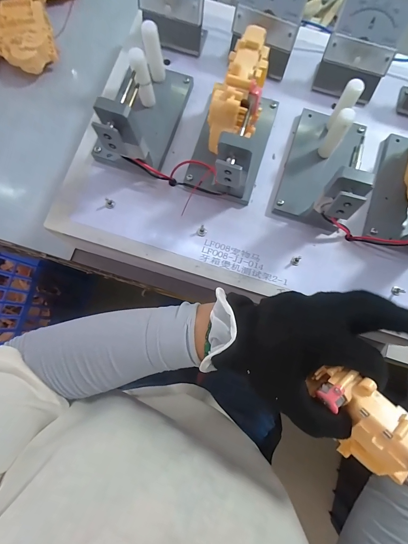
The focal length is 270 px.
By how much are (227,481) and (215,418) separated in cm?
11.0

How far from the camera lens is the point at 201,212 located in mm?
278

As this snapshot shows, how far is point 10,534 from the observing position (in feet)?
0.43

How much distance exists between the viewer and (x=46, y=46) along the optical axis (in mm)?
380

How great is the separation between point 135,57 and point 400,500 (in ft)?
1.49

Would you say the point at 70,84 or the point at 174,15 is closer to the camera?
the point at 174,15

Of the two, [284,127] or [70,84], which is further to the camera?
[70,84]

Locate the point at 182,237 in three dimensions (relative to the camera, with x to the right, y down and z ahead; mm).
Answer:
(-20, -34, 276)

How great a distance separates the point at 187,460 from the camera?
224 mm

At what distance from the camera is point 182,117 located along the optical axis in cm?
30.4

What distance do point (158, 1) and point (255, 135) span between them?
158mm

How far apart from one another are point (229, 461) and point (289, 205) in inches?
9.91

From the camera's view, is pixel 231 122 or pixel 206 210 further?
pixel 206 210

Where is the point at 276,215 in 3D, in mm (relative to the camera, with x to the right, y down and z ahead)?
(75, -58, 277)

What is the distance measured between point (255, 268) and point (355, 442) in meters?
0.16

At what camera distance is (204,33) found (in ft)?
1.07

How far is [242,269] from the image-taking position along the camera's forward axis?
267 millimetres

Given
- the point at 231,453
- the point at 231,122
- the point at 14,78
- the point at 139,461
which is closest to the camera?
the point at 139,461

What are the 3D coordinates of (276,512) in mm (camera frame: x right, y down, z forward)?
(59, 195, 209)

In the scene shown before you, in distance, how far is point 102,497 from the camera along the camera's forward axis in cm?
16.2

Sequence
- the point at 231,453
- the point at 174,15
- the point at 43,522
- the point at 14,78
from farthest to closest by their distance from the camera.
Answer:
the point at 14,78
the point at 174,15
the point at 231,453
the point at 43,522

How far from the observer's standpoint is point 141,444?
21.4 centimetres
